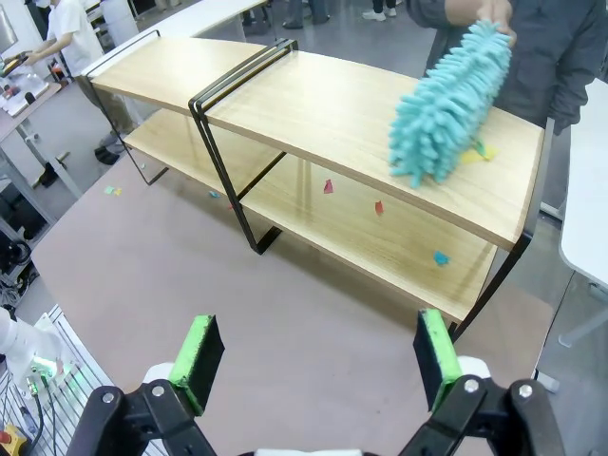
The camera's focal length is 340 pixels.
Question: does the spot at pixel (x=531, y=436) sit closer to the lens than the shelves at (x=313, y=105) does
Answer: Yes.

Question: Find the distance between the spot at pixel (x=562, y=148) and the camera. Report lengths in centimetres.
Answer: Estimated at 187.6 centimetres.

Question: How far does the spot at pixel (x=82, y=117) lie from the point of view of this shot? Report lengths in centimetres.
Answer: I'd say 280.8 centimetres.

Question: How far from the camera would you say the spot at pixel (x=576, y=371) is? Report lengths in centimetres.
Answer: Roughly 113.3 centimetres from the viewpoint.

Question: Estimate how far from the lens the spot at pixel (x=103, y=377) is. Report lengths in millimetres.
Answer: I'd estimate 709 millimetres.

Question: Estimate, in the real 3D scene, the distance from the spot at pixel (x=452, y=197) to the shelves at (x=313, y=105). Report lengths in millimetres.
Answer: The distance is about 204 millimetres.

